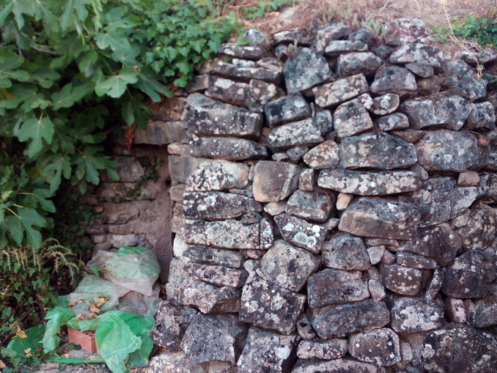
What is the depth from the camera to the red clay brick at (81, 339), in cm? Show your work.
Opposite edges: (68, 338), (95, 343)
Real size across the line of sight ~ 20.5 cm
Apparent size = sqrt((95 - 68)**2 + (343 - 338)**2) = 27 px
Focal length ~ 400 px
Distance from the camera = focal length * real size / apparent size = 400 * 20.5 / 27 = 303.7 cm
